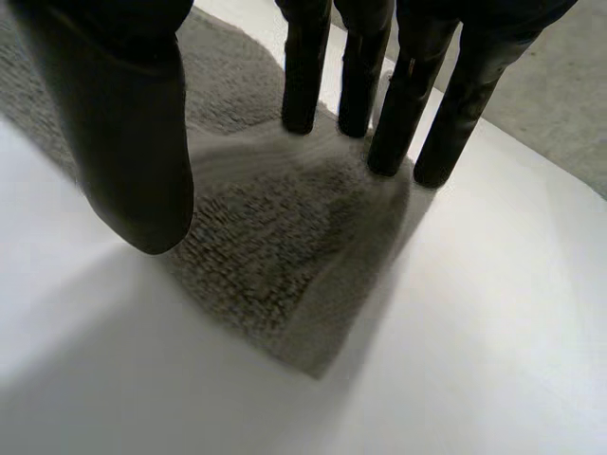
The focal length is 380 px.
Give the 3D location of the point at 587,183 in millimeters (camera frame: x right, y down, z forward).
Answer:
(456, -65, 587)

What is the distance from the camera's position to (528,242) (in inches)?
13.85

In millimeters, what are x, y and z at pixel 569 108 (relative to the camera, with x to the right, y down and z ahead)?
(407, -175, 559)

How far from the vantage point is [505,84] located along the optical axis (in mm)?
582

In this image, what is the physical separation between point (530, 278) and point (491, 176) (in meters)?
0.16

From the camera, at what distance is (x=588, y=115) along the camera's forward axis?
55.3 centimetres

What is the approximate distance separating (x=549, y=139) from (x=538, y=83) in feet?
0.29

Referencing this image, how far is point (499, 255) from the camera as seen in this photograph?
318mm

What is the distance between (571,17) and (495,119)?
16.0 cm

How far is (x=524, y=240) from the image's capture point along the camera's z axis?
35.2 cm

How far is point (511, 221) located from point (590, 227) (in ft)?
0.51

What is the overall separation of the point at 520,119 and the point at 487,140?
11.7cm

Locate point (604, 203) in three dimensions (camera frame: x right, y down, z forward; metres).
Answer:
(0.441, -0.031, 0.536)

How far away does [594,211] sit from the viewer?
0.49 meters

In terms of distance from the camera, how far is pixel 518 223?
0.37 meters

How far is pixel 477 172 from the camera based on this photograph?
0.43m

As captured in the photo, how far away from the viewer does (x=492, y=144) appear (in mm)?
524
